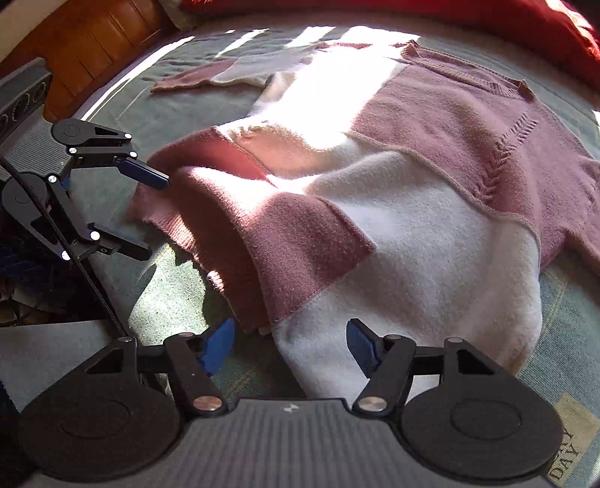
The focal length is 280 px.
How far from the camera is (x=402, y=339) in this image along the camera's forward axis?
9.0 cm

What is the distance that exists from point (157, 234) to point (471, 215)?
0.322 meters

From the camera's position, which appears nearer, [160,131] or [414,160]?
[414,160]

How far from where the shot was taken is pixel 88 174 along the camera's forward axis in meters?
0.454

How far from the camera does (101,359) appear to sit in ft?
0.221

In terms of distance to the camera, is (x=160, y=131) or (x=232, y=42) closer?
(x=160, y=131)

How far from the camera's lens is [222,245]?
25.7 cm

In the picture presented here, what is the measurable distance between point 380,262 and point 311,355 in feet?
0.284

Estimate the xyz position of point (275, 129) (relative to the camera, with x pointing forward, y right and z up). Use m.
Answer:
(0.261, -0.015, 0.130)

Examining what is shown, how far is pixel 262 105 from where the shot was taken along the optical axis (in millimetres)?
337

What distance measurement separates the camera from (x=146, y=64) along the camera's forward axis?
2.528ft

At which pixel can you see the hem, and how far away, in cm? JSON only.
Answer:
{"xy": [244, 304], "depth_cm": 22.6}

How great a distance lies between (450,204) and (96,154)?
12.22 inches

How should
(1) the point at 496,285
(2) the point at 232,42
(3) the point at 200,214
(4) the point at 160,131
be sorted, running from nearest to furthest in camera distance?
(1) the point at 496,285 < (3) the point at 200,214 < (4) the point at 160,131 < (2) the point at 232,42

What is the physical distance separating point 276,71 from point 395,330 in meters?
0.415

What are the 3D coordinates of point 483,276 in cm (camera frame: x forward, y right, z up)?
(17.8, 14.9, -1.4)

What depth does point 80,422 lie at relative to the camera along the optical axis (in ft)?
0.133

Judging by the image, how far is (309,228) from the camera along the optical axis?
212 millimetres
